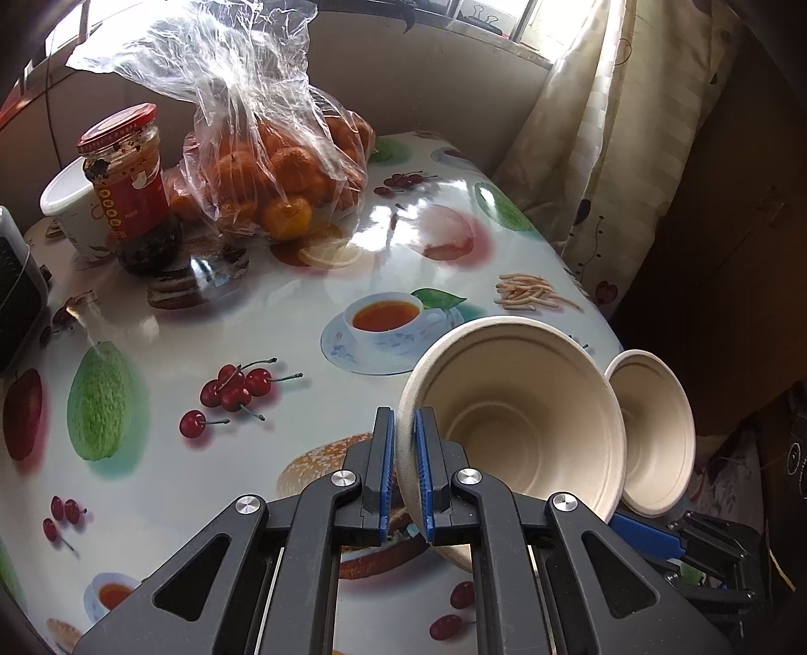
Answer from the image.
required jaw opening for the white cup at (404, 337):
6.5 centimetres
